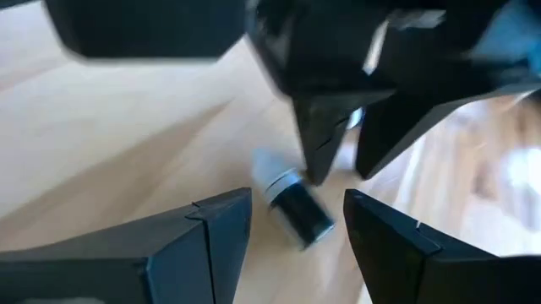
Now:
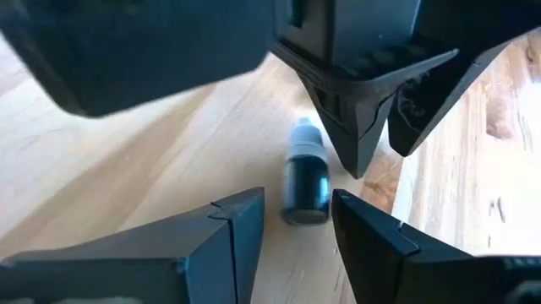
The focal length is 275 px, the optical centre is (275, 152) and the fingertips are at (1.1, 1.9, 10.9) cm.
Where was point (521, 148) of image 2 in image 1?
[503, 209]
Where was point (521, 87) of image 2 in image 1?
[509, 153]
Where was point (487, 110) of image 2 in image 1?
[475, 170]
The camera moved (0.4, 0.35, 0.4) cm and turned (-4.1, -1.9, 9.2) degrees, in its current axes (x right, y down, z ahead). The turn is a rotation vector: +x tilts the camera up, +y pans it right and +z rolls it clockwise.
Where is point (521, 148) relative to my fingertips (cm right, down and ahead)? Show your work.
Match in image 1: (503, 209)
Lens distortion: small
Without the rotation = (503, 209) rotated by (4.1, 1.9, -9.2) degrees = (522, 152)
Parallax in y = 152 - 148 = 4 px, too small to triangulate
Depth ≈ 15.6 cm
Right of the camera ≈ 14.2 cm
Down from the camera ≈ -0.2 cm
From the fingertips = (right, down, depth) - fingertips = (14.2, -0.2, 15.6) - (1.1, 1.9, 10.9) = (13.1, -2.1, 4.7) cm
Would closing now pinch that exact spot? no
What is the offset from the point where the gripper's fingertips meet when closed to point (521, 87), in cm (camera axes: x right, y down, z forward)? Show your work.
Match in image 1: (509, 153)
Lens distortion: small
Without the rotation = (509, 153) rotated by (4.1, 1.9, -9.2) degrees = (522, 93)
Parallax in y = 93 - 87 = 6 px, too small to triangulate
Depth ≈ 19.0 cm
Right of the camera ≈ 17.2 cm
Down from the camera ≈ -4.5 cm
From the fingertips = (right, down, depth) - fingertips = (17.2, -4.5, 19.0) - (1.1, 1.9, 10.9) = (16.1, -6.4, 8.1) cm
Would closing now pinch that exact spot? no
